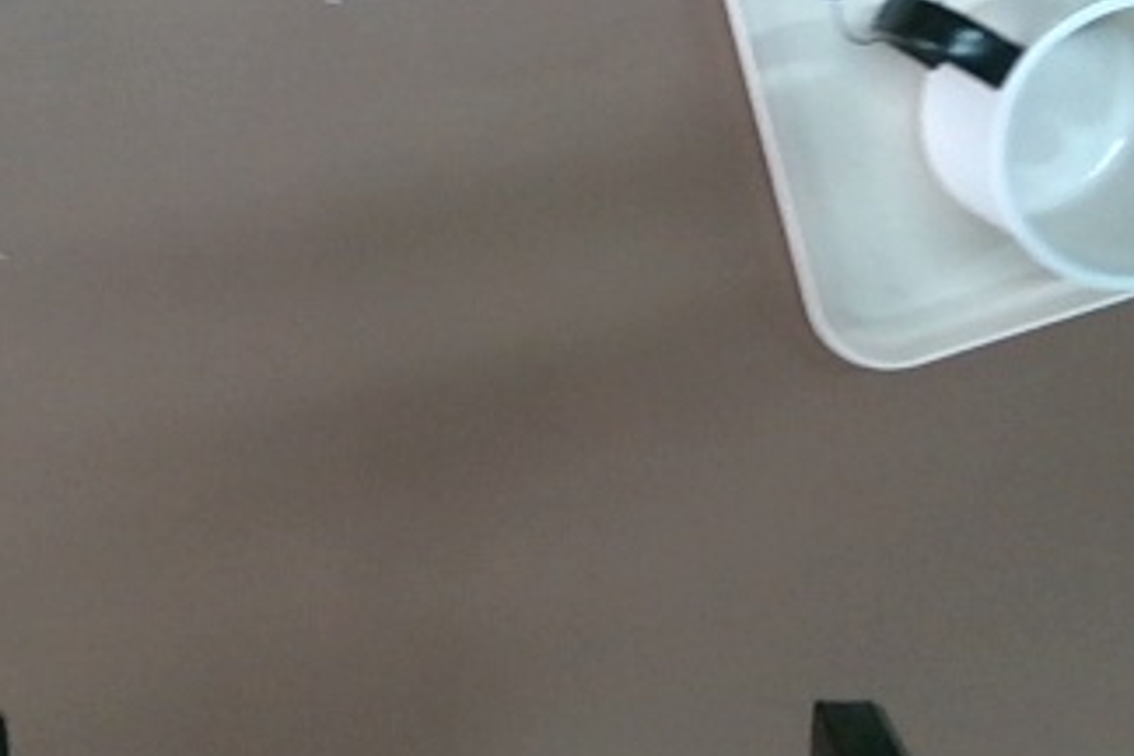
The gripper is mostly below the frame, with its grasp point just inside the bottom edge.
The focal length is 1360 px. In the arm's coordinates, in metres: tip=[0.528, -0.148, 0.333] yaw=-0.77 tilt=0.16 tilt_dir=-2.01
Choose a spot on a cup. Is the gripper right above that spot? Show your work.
Cup: at (1118, 141)
Going straight down, the gripper lands at: (427, 180)
Gap right in the picture ~ 0.258 m
Gap up in the picture ~ 0.006 m
Picture right, in the arm's axes = (cos(yaw), sin(yaw)) = (cos(-0.77), sin(-0.77)) = (0.718, -0.696)
Picture up, in the arm's axes = (-sin(yaw), cos(yaw)) = (0.696, 0.718)
Move = gap right * picture right + gap up * picture up = 0.258 * (0.718, -0.696) + 0.006 * (0.696, 0.718) = (0.189, -0.175) m
Target = tip + move = (0.528, -0.148) + (0.189, -0.175) = (0.717, -0.323) m
Length of the move = sqrt(0.189**2 + (-0.175)**2) = 0.258 m
Lined up (within 0.02 m)? 0.258 >= 0.02, so no
